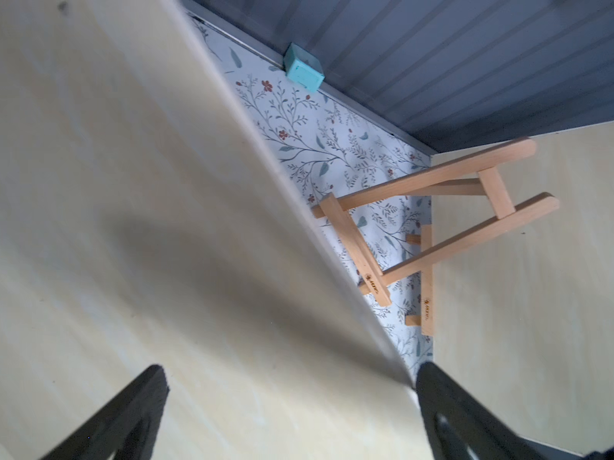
Looking at this photo, what's the depth of pixel x=288, y=140? Report lengths in meters. Leave out the unit.
0.417
Depth reading at pixel x=568, y=362? Report lengths in meters. Leave out the unit.
0.385
Of pixel x=503, y=272 and pixel x=409, y=321, which lies nearer to the camera?
pixel x=503, y=272
State how much farther from the camera pixel x=573, y=99 is than pixel x=512, y=58. Report lengths in meters. Leave out the unit.
0.072
Distance of pixel x=401, y=287 from the lens? Report lengths in meters. Leave out the unit.
0.527
